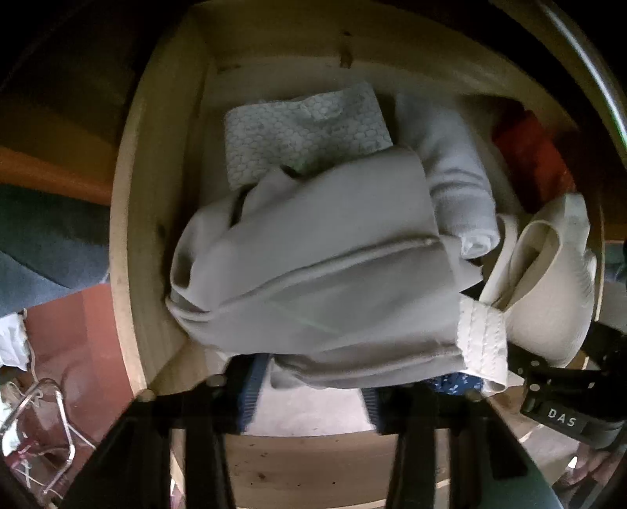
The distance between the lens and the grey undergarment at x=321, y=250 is 79 millimeters.
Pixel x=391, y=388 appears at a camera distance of 74 millimeters.
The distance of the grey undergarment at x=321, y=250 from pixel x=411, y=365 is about 50 millimeters.
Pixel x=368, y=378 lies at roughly 76 millimeters from the camera.
